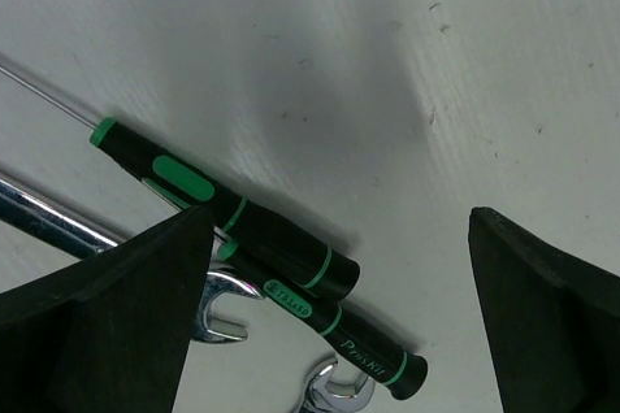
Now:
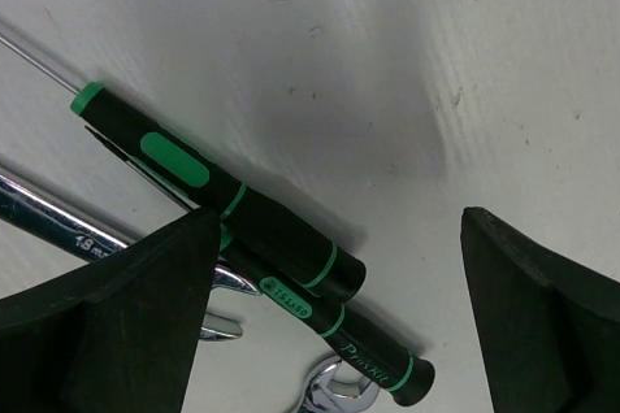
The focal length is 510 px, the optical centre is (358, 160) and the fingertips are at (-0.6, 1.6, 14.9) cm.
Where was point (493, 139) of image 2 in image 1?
[465, 153]
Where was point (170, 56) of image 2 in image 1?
[177, 91]
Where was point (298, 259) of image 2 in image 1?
[297, 259]
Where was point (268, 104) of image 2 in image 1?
[264, 128]
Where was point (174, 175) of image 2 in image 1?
[183, 192]
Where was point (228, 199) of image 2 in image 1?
[231, 211]
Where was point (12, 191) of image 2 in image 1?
[40, 212]
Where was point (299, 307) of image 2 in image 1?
[300, 306]
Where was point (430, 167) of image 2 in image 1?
[411, 180]
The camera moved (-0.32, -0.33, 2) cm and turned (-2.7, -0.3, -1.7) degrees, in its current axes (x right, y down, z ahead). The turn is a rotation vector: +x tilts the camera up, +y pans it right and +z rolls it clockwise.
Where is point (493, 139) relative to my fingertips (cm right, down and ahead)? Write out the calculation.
Same point in image 1: (465, 153)
Lens distortion: small
Without the rotation = (465, 153) rotated by (2.7, 0.3, 1.7) degrees = (468, 132)
Disparity in x = 468 - 493 = -25 px
Pixels from centre = 468 - 358 = 110 px
Depth = (focal length · move right - pixels from centre · move ahead) / disparity = (510 · (-0.32) - 110 · 2) / (-25) = (-163.2 - 220) / (-25) = -383.2 / (-25) = 15.3 cm
Right of the camera = (x - centre x) · depth / focal length = (493 - 358) · 15.3 / 510 = 4.0 cm
Down from the camera = (y - centre y) · depth / focal length = (139 - 160) · 15.3 / 510 = -0.6 cm
Offset = (right, down, depth) - fingertips = (4.0, -0.6, 15.3) - (-0.6, 1.6, 14.9) = (4.6, -2.2, 0.4) cm
If I closed now, would that point be between the fingertips? no
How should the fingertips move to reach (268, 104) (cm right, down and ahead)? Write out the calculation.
Same point in image 1: (264, 128)
Lens distortion: small
Without the rotation = (264, 128) rotated by (2.7, 0.3, 1.7) degrees = (268, 101)
Disparity in y = 101 - 104 = -3 px, too small to triangulate
Estimated depth ≈ 14.6 cm
Right of the camera = (x - centre x) · depth / focal length = (268 - 358) · 14.6 / 510 = -2.6 cm
Down from the camera = (y - centre y) · depth / focal length = (104 - 160) · 14.6 / 510 = -1.6 cm
Offset = (right, down, depth) - fingertips = (-2.6, -1.6, 14.6) - (-0.6, 1.6, 14.9) = (-2.0, -3.2, -0.3) cm
If I closed now, would that point be between the fingertips? no
